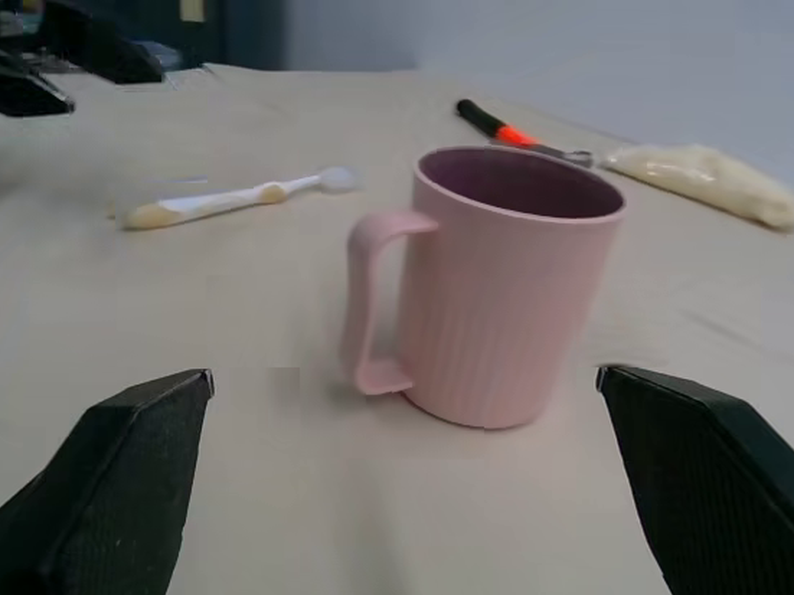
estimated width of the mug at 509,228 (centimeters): 9
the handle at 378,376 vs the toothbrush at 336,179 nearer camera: handle
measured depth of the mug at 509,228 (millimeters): 183
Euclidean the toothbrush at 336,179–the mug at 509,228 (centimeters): 29
